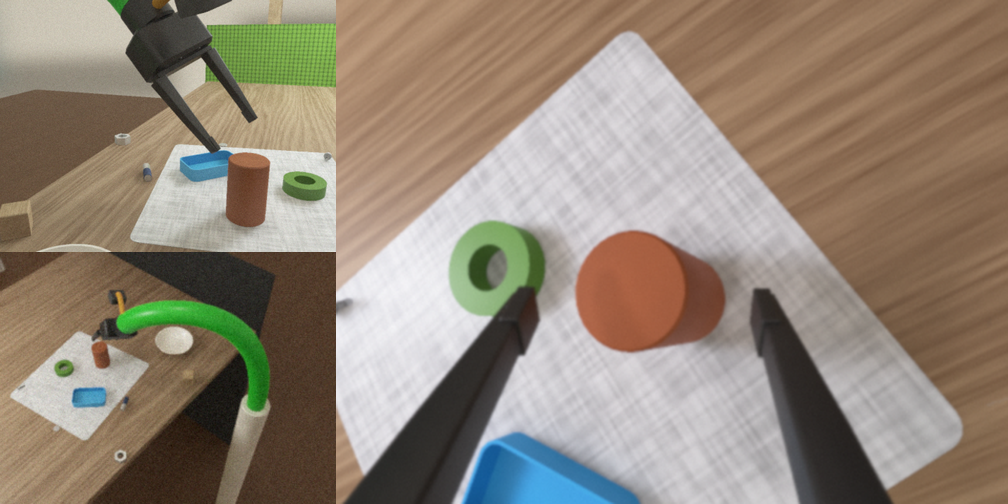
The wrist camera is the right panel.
<question>Determine whether the tray at [541, 494] or the cylinder at [647, 294] is closer to the camera.</question>
<answer>the cylinder</answer>
<question>How far is point [387, 53] from me, looking through this camera? Roughly is fine.</question>
<answer>39 centimetres</answer>
<question>How far from the camera would you say point [962, 491] is? Roughly is fine.</question>
<answer>22 centimetres</answer>
<question>ok so point [883, 468] and point [555, 296], which one is further away from the camera in this shot</question>
<answer>point [555, 296]</answer>
<question>is point [406, 65] closer than 62 centimetres to the camera
Reply YES or NO.</question>
<answer>YES</answer>
